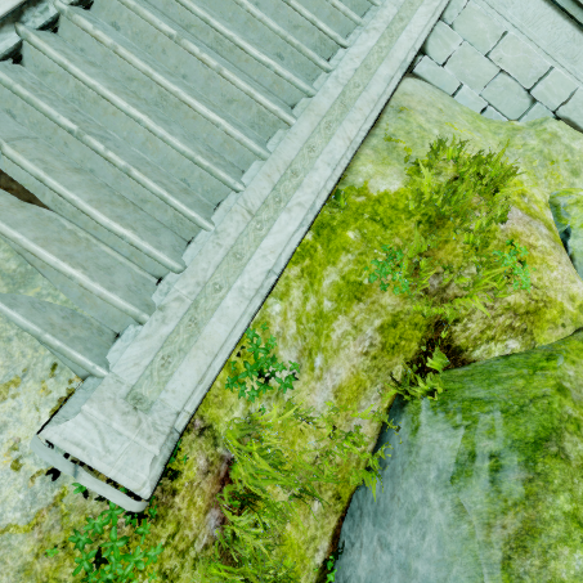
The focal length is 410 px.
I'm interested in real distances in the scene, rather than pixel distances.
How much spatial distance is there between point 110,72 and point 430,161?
3.37 metres

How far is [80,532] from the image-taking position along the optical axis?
2546mm

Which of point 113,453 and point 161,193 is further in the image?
point 161,193

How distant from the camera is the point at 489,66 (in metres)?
5.70

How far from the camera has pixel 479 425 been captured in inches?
139

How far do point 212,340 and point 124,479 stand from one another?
90 cm

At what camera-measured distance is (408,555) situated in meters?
3.36

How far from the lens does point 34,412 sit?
2.48 meters

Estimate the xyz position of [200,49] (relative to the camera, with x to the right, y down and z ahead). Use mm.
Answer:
(-765, -2026, 3228)

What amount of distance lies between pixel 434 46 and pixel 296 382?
512 centimetres

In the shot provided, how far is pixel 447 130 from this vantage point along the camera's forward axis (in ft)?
16.6

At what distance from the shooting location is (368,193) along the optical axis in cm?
424

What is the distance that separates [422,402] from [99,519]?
8.76 feet

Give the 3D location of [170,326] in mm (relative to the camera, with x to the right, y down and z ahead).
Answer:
(-776, 210, 2645)

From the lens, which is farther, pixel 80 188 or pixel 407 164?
pixel 407 164

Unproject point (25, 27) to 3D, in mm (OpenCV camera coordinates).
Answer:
(-1965, -1945, 2794)

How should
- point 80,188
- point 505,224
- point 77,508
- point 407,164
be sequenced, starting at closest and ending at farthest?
point 77,508, point 80,188, point 505,224, point 407,164

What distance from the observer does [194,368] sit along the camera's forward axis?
8.70 ft

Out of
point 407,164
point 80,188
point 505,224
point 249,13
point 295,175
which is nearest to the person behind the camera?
point 80,188

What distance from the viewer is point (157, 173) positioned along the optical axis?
305 centimetres

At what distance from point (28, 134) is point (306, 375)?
9.57 ft

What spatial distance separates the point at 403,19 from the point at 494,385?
145 inches

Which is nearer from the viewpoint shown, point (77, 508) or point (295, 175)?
point (77, 508)
